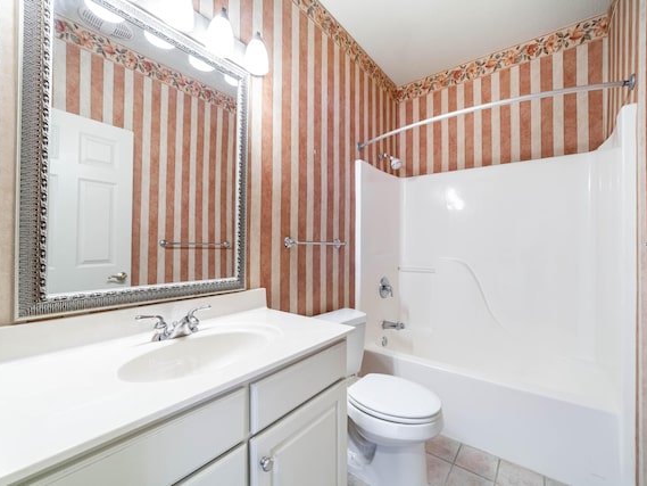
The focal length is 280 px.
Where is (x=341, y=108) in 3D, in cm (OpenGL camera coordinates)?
(13, 89, -187)

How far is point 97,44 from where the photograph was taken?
90 cm

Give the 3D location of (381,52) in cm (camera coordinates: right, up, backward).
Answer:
(43, 138, -205)

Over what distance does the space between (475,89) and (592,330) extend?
1839mm

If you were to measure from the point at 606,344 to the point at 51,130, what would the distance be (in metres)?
2.56

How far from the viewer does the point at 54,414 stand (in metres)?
0.50

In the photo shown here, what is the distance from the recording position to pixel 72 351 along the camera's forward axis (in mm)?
800

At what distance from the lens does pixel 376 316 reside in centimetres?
204

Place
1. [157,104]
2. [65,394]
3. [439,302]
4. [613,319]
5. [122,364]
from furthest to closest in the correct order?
1. [439,302]
2. [613,319]
3. [157,104]
4. [122,364]
5. [65,394]

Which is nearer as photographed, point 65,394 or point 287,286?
point 65,394

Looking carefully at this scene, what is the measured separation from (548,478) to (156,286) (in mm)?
1917

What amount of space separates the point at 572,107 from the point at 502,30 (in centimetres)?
69

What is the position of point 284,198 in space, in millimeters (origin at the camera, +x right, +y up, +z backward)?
(-190, 226, -1464)

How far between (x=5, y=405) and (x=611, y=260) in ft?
7.74

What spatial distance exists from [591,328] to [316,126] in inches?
80.2

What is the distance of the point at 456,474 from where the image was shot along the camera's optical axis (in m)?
1.33

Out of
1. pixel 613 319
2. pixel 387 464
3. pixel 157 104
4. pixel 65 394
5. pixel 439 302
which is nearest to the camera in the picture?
pixel 65 394

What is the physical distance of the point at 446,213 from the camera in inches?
84.3

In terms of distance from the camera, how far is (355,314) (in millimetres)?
1669

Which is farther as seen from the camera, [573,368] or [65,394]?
[573,368]

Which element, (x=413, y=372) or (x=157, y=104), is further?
(x=413, y=372)

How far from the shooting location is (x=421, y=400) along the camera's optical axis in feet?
3.91

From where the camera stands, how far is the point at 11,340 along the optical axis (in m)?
0.73
